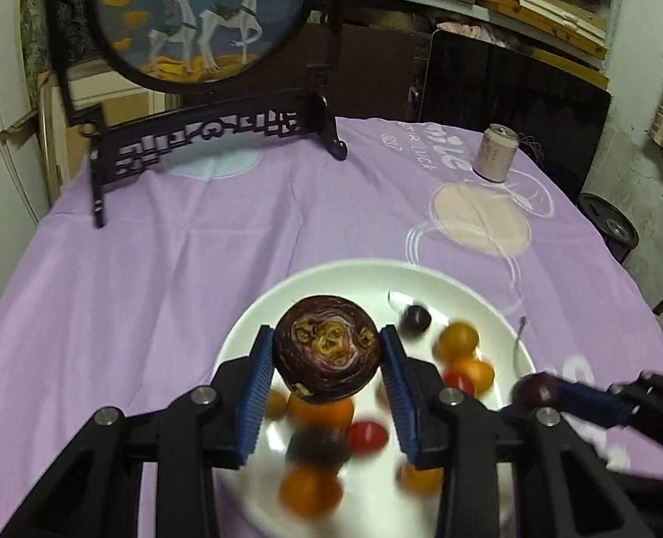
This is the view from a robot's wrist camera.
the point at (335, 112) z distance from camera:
109.9 centimetres.
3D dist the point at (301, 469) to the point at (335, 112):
114.8 centimetres.
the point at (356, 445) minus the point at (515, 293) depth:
-14.5 centimetres.
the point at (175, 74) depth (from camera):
33.7 centimetres.
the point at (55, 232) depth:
32.5 centimetres.
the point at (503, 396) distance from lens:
24.2 centimetres.
